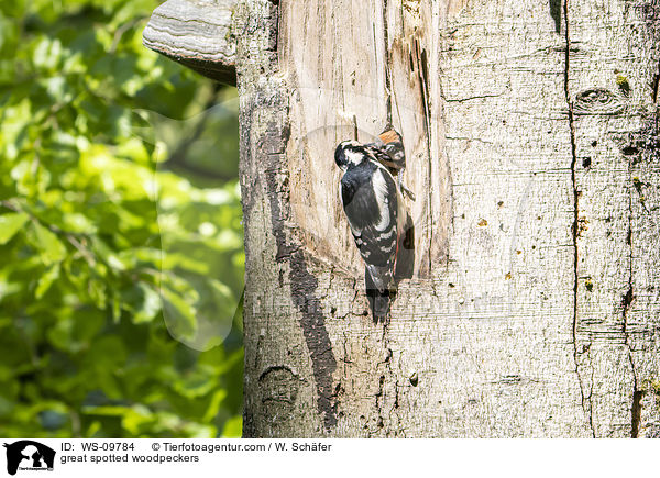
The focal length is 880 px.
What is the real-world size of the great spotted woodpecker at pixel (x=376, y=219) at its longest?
I make the great spotted woodpecker at pixel (x=376, y=219) about 21.5 cm.
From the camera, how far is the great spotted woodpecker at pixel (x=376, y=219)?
It's about 106.4 cm away.
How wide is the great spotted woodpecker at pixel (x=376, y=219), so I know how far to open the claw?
That'd be about 7.0 cm.
